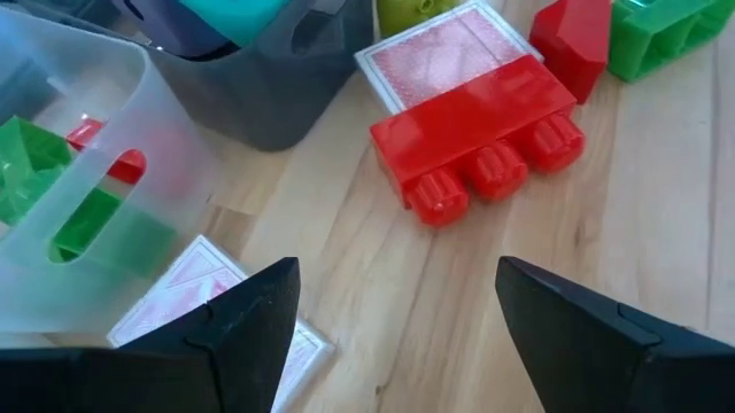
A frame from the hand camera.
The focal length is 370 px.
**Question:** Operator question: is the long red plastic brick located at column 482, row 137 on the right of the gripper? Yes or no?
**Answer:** Yes.

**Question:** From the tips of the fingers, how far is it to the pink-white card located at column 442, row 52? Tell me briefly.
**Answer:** I'd put it at 163 millimeters.

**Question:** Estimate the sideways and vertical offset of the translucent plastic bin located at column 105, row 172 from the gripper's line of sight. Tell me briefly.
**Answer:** Move the gripper 123 millimeters left and 17 millimeters up.

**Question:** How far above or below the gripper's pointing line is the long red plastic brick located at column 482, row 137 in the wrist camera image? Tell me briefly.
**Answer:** Jog 28 millimeters up.

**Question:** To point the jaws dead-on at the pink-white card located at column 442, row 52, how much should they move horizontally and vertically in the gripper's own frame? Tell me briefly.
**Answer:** You'd move 33 millimeters right and 69 millimeters up.

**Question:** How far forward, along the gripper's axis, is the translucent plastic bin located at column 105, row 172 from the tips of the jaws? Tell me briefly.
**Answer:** 56 millimeters forward.

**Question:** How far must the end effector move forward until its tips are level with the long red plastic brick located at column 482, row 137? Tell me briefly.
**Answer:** Looks like 83 millimeters.

